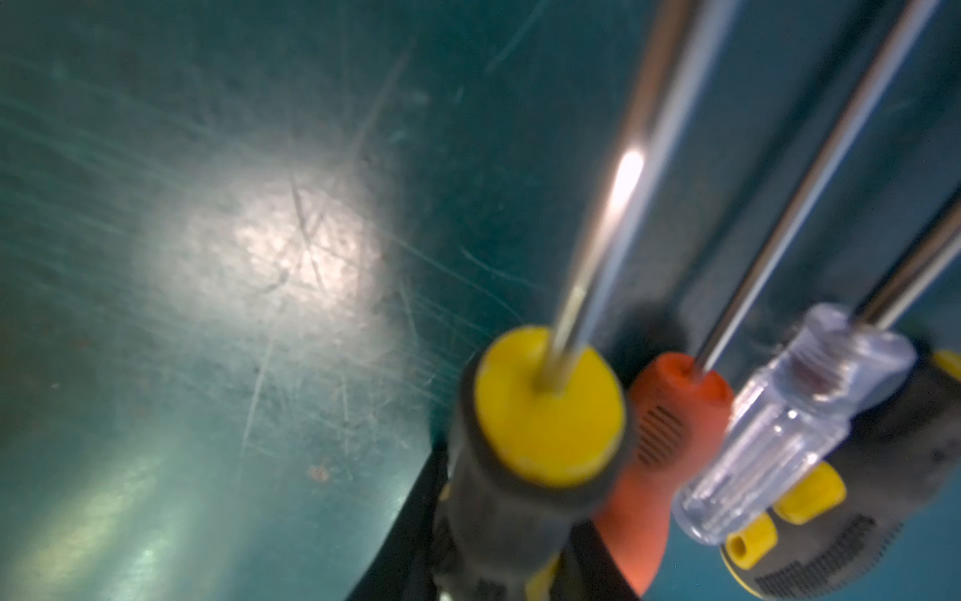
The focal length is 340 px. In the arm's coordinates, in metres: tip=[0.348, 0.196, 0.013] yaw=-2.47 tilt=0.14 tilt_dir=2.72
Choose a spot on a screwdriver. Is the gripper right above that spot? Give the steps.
Screwdriver: at (802, 397)
Spot straight below the gripper: (479, 469)
Gap right in the image: about 0.064 m
Gap up in the image: about 0.041 m
Image right, in the arm's axes = (cos(yaw), sin(yaw)) = (cos(-2.47), sin(-2.47)) = (-0.783, -0.622)
Image up, in the arm's axes = (-sin(yaw), cos(yaw)) = (0.622, -0.783)
Move = gap right * image right + gap up * image up = 0.064 * (-0.783, -0.622) + 0.041 * (0.622, -0.783) = (-0.025, -0.072) m
New position = tip + move = (0.348, 0.196) + (-0.025, -0.072) = (0.323, 0.124) m
Length of the move = sqrt((-0.025)^2 + (-0.072)^2) = 0.076 m
Lined up (within 0.02 m)? 0.076 >= 0.02, so no
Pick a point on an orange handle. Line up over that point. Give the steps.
Orange handle: at (682, 407)
Spot straight below the gripper: (479, 469)
Gap right in the image: about 0.036 m
Gap up in the image: about 0.044 m
Image right, in the arm's axes = (cos(yaw), sin(yaw)) = (cos(-2.47), sin(-2.47)) = (-0.783, -0.622)
Image up, in the arm's axes = (-sin(yaw), cos(yaw)) = (0.622, -0.783)
Move = gap right * image right + gap up * image up = 0.036 * (-0.783, -0.622) + 0.044 * (0.622, -0.783) = (-0.001, -0.057) m
New position = tip + move = (0.348, 0.196) + (-0.001, -0.057) = (0.347, 0.139) m
Length of the move = sqrt((-0.001)^2 + (-0.057)^2) = 0.057 m
Lined up before the move (within 0.02 m)? 0.057 >= 0.02, so no
